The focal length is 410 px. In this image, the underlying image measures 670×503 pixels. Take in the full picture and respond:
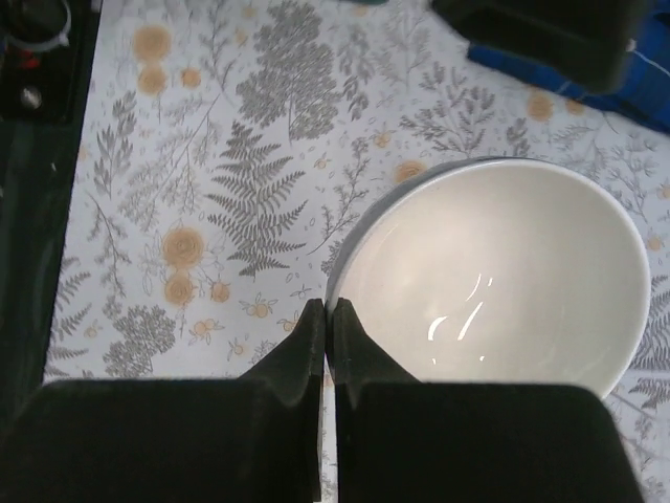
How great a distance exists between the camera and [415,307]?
0.547ft

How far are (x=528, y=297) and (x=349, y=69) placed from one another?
13.44 inches

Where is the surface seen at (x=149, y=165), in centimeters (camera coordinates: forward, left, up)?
(40.7, 18.5, 9.0)

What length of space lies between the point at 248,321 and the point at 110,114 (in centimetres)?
25.0

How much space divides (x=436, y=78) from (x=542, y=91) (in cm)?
11.6

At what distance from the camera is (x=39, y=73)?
40.5 cm

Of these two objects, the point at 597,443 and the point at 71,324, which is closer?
the point at 597,443

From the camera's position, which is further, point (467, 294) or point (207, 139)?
point (207, 139)

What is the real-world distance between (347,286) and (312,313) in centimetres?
2.8

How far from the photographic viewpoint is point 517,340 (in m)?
0.169

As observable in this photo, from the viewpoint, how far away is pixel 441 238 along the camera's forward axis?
156mm

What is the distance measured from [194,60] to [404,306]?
37.9cm

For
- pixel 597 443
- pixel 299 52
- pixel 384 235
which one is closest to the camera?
pixel 597 443

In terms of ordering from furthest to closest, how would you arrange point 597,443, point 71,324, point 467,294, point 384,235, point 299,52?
point 299,52 > point 71,324 > point 467,294 > point 384,235 > point 597,443

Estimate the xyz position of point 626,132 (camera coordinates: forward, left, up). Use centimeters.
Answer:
(43.4, -31.1, 13.2)

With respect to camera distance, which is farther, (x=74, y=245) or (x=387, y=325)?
(x=74, y=245)

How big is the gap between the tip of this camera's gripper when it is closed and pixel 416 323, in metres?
0.041

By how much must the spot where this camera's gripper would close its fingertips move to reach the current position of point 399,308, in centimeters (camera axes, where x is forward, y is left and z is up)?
(1.6, -2.7, -0.2)

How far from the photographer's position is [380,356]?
0.092m

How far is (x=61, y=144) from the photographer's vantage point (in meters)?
0.404

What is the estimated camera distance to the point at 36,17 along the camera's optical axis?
38.2 cm

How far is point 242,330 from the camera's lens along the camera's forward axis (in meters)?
0.395

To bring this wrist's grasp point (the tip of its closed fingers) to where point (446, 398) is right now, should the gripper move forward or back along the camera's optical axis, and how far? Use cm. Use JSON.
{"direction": "back", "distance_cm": 11.6}

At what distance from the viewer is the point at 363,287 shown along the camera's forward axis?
0.155m

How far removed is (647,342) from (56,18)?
66.9cm

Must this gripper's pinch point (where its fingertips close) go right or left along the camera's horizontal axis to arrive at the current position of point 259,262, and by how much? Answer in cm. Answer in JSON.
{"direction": "left", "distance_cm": 7.3}

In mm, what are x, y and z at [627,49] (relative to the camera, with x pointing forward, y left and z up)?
(138, -99, 70)
